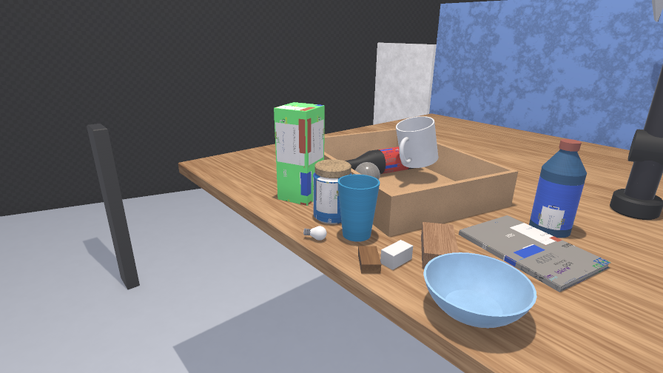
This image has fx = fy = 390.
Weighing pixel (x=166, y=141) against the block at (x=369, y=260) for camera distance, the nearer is the block at (x=369, y=260).
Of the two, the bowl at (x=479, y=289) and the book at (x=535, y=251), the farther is the book.
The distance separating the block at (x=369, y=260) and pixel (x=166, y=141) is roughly 96.6 in.
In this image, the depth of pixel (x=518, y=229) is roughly 26.5 in.
